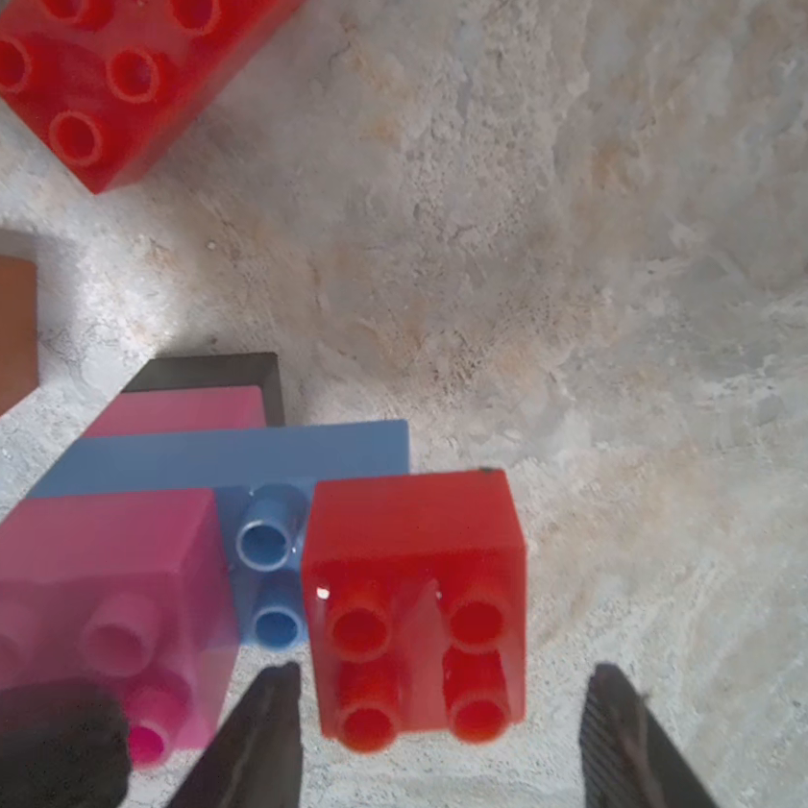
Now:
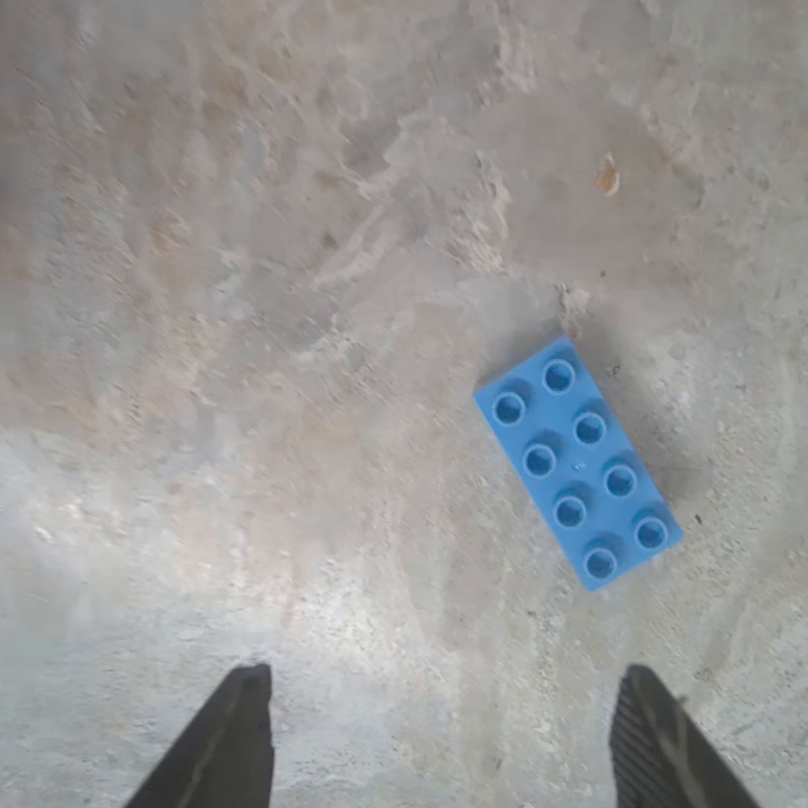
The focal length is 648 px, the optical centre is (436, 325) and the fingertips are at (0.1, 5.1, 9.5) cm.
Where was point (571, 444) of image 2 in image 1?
out of view
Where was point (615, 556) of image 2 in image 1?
out of view
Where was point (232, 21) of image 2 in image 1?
out of view
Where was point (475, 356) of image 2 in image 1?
out of view
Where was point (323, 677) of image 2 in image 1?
[556, 698]
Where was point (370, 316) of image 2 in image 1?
out of view
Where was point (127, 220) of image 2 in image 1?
[569, 124]
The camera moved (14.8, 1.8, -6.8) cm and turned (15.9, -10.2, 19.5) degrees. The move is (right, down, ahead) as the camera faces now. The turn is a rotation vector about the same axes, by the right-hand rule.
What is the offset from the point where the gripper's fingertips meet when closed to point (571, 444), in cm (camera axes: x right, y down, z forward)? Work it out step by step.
Match in image 1: out of view, so can't triangulate
Estimated depth ≈ 18.6 cm
Right of the camera ≈ 3.9 cm
Down from the camera ≈ 3.2 cm
From the fingertips = (right, down, depth) - fingertips = (3.9, 3.2, 18.6) - (0.1, 5.1, 9.5) = (3.8, -1.9, 9.1) cm
Would closing now pinch that exact spot? no
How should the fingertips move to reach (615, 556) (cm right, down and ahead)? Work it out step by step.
Match in image 1: out of view, so can't triangulate
Estimated depth ≈ 18.2 cm
Right of the camera ≈ 5.0 cm
Down from the camera ≈ 6.0 cm
From the fingertips = (right, down, depth) - fingertips = (5.0, 6.0, 18.2) - (0.1, 5.1, 9.5) = (4.9, 0.9, 8.7) cm
Would closing now pinch that exact spot? no
